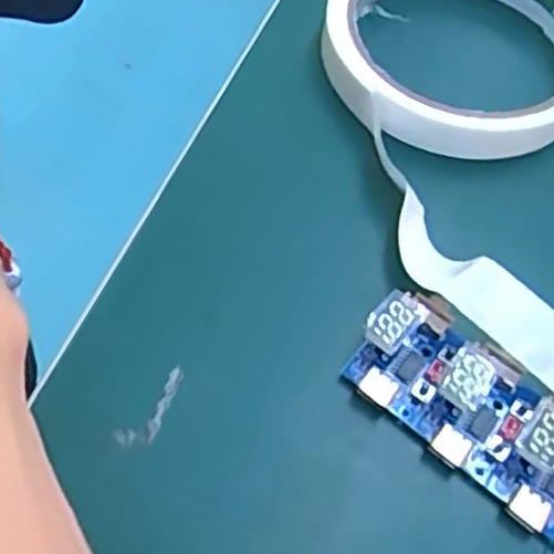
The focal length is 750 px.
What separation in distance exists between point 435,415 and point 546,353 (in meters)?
0.03

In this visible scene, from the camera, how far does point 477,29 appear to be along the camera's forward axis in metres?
0.28

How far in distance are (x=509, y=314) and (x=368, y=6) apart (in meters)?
0.13

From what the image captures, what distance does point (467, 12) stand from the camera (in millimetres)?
280

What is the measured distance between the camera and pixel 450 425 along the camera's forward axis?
0.622 feet

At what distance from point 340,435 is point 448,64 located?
161 millimetres

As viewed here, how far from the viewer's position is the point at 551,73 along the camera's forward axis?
0.891 ft

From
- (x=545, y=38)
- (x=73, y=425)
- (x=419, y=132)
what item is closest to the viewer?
(x=73, y=425)

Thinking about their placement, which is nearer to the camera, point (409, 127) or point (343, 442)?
point (343, 442)

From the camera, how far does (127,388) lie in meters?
0.19

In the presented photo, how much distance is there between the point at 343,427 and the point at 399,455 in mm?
15

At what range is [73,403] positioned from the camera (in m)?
0.19

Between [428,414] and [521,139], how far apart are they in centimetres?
9.4

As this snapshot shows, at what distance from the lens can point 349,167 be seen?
235 millimetres

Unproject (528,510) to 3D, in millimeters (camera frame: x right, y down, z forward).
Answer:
(58, 53, 180)

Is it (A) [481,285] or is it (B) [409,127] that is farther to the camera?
(B) [409,127]

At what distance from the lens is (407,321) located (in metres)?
0.19

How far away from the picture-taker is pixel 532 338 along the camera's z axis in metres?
0.18

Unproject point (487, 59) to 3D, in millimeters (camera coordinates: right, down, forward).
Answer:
(81, -83, 279)

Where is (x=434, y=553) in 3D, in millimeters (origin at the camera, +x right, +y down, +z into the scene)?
(37, 64, 185)

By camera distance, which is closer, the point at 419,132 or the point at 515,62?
the point at 419,132

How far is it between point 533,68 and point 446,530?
17.2 centimetres

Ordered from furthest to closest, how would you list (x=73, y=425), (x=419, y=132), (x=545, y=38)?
(x=545, y=38) > (x=419, y=132) > (x=73, y=425)
